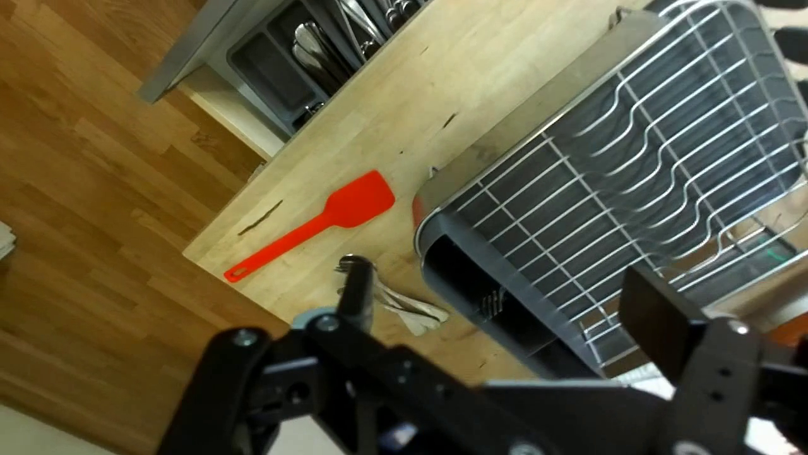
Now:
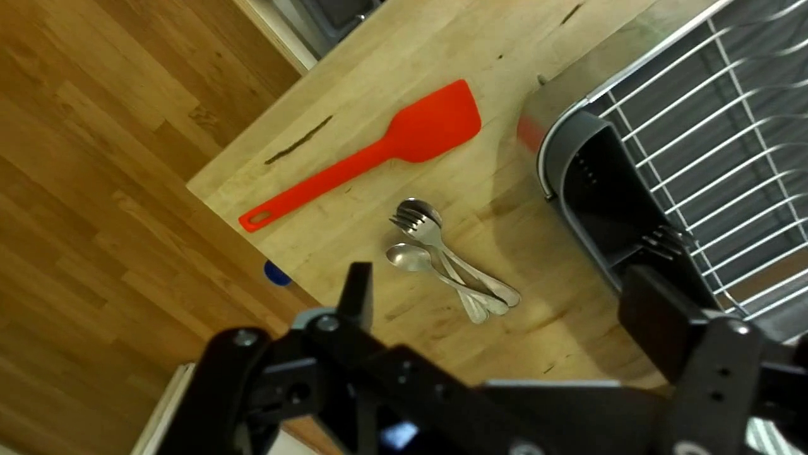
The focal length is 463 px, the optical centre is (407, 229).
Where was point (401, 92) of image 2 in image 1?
[331, 181]
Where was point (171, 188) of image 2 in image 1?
[182, 203]
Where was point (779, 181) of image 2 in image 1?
[620, 229]
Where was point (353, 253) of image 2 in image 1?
[313, 291]
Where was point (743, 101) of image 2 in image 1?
[579, 179]
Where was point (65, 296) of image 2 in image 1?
[100, 301]
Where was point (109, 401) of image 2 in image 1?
[147, 389]
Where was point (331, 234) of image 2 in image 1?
[294, 279]
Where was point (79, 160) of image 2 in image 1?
[99, 185]
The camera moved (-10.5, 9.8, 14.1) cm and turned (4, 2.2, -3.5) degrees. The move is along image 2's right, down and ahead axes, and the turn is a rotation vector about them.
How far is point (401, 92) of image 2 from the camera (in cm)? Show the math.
Match in image 1: (331, 181)
Lens distortion: small
With the camera's turn undone = (331, 181) rotated by (-4, -2.2, 3.5) degrees = (315, 208)
Shift in y = 208 - 92 = 116 px
Pixels from centre = 208 - 229 = -21 px
Depth = (focal length * move down - pixels from centre * move ahead) / shift = (463 * 9.8 - (-21) * 14.1) / 116 = (4537.4 - (-296.1)) / 116 = 4833.5 / 116 = 41.7 cm
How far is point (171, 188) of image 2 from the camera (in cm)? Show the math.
Match in image 1: (182, 203)
Lens distortion: small
With the camera's turn undone = (182, 203) rotated by (-4, -2.2, 3.5) degrees = (161, 221)
Shift in y = 221 - 188 = 33 px
Pixels from centre = 221 - 229 = -8 px
Depth = (focal length * move down - pixels from centre * move ahead) / shift = (463 * 9.8 - (-8) * 14.1) / 33 = (4537.4 - (-112.8)) / 33 = 4650.2 / 33 = 140.9 cm
